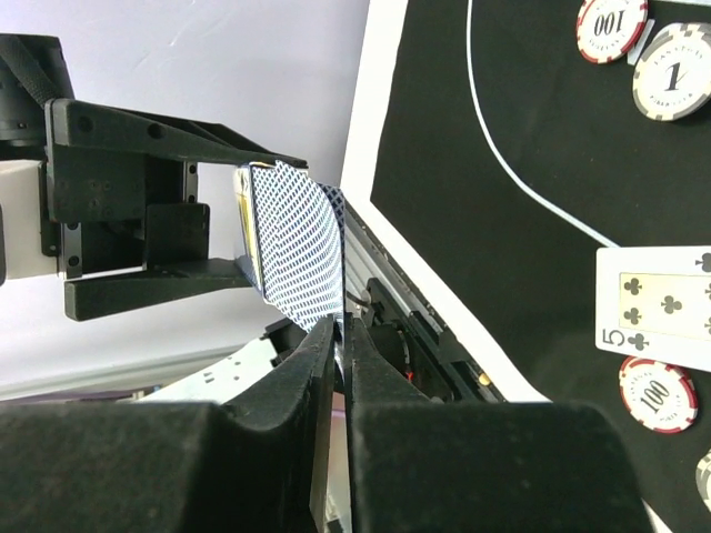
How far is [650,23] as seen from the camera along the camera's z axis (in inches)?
8.86

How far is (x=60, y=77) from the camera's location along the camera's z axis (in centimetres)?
26.8

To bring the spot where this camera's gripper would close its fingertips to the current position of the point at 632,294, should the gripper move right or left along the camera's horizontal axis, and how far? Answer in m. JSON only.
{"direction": "right", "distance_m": 0.163}

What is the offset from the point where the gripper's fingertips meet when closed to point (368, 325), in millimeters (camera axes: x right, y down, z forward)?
(18, 52, 402)

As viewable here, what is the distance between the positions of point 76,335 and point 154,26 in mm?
457

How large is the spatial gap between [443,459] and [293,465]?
0.04m

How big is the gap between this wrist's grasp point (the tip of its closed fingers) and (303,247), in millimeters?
48

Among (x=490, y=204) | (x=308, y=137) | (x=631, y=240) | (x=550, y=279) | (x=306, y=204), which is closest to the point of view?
(x=306, y=204)

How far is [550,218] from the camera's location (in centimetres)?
29.7

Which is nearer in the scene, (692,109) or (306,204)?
(306,204)

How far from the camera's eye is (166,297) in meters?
0.25

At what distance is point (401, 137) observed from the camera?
461 mm

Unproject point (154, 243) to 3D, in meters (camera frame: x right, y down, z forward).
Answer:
(-0.124, -0.015, 0.265)

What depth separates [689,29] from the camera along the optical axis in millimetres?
201

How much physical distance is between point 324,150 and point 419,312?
0.971ft

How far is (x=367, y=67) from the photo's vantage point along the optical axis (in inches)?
20.27

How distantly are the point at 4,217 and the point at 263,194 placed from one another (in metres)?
0.13

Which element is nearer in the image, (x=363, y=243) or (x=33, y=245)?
(x=33, y=245)

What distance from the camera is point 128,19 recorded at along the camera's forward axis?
45.6 centimetres

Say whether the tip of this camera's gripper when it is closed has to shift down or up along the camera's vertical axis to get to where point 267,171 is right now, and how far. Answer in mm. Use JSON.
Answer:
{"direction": "up", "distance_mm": 63}

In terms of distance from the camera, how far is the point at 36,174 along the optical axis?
0.21 m

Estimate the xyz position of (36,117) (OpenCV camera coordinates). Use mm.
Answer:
(-195, -92, 261)

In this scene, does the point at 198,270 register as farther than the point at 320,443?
Yes

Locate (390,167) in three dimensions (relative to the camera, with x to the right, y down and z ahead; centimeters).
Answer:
(3.6, -11.4, 49.0)

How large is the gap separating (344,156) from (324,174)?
0.135 feet

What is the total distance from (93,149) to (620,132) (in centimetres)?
28.7

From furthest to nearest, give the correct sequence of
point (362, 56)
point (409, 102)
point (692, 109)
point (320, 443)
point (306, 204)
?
point (362, 56) > point (409, 102) > point (692, 109) > point (306, 204) > point (320, 443)
